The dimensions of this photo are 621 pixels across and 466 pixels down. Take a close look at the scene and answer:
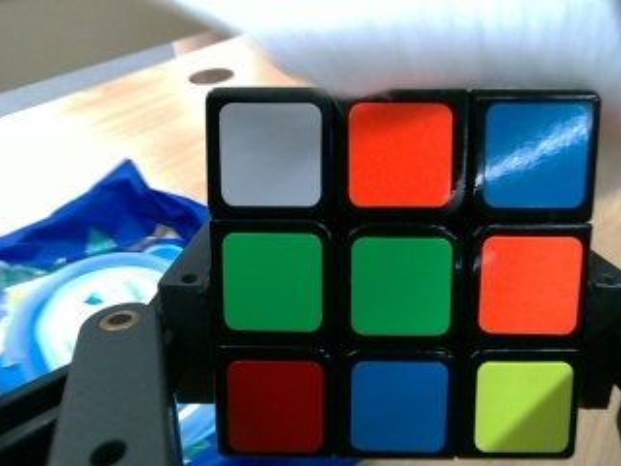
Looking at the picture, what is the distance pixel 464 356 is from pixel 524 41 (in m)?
0.054

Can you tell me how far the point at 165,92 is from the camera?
43.5 centimetres

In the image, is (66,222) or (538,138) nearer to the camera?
(538,138)

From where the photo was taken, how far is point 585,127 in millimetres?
61

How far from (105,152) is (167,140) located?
0.160 ft

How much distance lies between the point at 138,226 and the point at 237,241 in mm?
194

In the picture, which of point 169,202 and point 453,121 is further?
point 169,202

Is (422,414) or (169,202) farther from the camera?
(169,202)

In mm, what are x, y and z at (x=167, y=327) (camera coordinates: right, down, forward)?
(-25, 17, 77)

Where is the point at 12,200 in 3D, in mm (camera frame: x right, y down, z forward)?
(-207, -22, 303)

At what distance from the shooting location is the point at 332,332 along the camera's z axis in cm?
7.1

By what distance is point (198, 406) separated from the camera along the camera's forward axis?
6.20 inches

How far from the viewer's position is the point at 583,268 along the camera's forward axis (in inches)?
2.58

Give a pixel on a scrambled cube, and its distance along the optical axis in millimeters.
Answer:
(400, 270), 68 millimeters

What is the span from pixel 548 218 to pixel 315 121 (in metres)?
0.040

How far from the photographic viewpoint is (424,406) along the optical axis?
2.77 inches

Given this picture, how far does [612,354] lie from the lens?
0.072 meters

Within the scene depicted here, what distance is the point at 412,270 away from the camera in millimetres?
68
